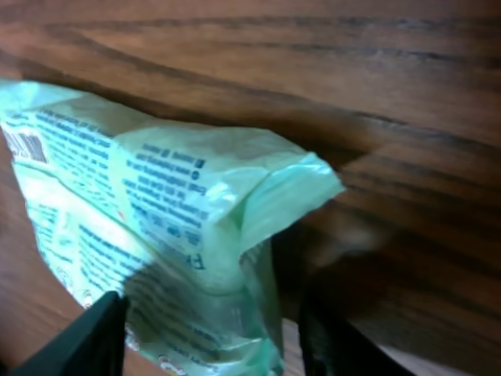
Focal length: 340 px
In the approach direction, what's the distance between the fingertips and the barcode?
[1] 2.0 centimetres [2] 9.9 centimetres [3] 3.4 centimetres [4] 5.8 centimetres
=> 3
What is the distance that the fingertips are from the packet located at (161, 196)?
[1] 8.4 centimetres [2] 4.4 centimetres [3] 16.0 centimetres [4] 30.5 centimetres
=> 2
how far sideways is the barcode from the tool tip
[1] right 6.5 centimetres [2] left 6.5 centimetres
=> 2
